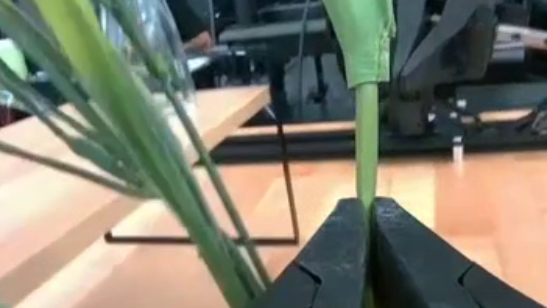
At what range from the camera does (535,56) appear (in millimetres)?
324

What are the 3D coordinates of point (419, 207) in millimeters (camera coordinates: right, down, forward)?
(144, 52, 487)

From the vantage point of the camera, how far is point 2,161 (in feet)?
1.00

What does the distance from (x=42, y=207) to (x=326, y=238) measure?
0.17 meters

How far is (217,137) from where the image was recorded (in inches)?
12.47

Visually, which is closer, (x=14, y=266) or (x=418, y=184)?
(x=14, y=266)

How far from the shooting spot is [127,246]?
1.670 ft

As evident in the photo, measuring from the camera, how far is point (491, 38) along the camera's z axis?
1.042 feet

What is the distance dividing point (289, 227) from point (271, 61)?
600 millimetres

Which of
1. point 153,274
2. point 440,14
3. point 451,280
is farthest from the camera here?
point 153,274

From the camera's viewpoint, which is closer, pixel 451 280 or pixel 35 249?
pixel 451 280

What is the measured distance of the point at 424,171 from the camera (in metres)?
0.57

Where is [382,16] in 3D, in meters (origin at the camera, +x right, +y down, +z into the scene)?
(0.023, -0.029, 0.103)

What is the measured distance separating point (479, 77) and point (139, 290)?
31.2 centimetres

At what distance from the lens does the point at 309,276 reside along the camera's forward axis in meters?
0.07

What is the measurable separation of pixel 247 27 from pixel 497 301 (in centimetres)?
104.5

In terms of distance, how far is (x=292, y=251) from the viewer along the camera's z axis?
0.45 metres

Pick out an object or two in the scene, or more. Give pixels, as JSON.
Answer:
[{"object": "green stem", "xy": [365, 150]}]
